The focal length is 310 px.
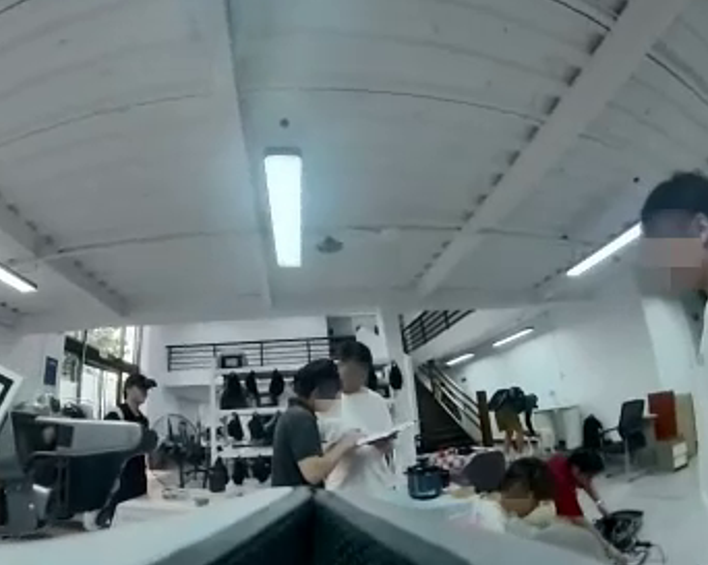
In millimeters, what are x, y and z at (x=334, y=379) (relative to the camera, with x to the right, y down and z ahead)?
(-86, 438, 1360)

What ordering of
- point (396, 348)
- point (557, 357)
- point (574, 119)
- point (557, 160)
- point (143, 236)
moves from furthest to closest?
point (557, 357)
point (396, 348)
point (143, 236)
point (557, 160)
point (574, 119)

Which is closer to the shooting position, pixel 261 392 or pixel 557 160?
pixel 557 160

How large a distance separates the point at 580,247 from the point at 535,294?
1126 millimetres

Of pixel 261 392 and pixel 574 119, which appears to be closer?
pixel 574 119

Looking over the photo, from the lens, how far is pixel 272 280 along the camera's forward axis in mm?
3381

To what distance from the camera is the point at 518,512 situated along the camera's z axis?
99.2 centimetres

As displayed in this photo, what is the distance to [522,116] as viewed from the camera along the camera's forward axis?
5.878ft

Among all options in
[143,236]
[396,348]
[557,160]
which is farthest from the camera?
[396,348]

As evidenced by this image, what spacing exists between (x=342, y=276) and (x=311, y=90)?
217.4cm

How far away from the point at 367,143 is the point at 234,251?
1.550 m

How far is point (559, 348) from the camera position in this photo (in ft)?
15.610

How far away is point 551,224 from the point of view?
2906 millimetres

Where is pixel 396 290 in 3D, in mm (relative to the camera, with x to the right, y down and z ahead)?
(527, 96, 3902)

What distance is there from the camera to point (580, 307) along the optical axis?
4447 mm

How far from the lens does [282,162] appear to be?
1496 mm

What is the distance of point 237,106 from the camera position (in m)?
1.343

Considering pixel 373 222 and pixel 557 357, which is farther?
pixel 557 357

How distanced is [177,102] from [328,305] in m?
2.673

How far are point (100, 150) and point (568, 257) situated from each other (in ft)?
15.229

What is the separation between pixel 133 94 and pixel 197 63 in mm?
379

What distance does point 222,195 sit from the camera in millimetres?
2111

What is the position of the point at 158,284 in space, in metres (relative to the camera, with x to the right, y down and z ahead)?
(-2.117, -0.038, 3.053)
